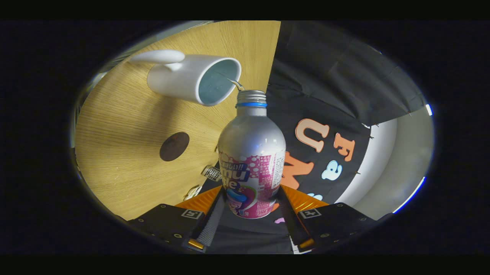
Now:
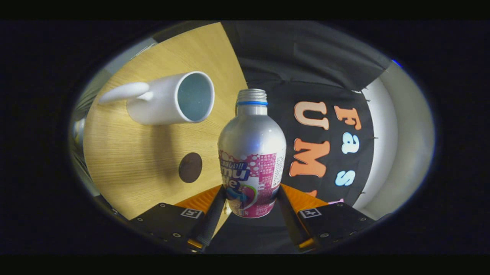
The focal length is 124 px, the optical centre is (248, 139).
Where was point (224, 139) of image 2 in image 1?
moved
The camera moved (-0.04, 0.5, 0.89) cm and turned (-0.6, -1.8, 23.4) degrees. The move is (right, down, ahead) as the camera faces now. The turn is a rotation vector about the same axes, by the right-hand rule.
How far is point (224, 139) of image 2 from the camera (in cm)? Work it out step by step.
Same point in image 1: it moved, so can't triangulate
Depth ≈ 10.6 cm
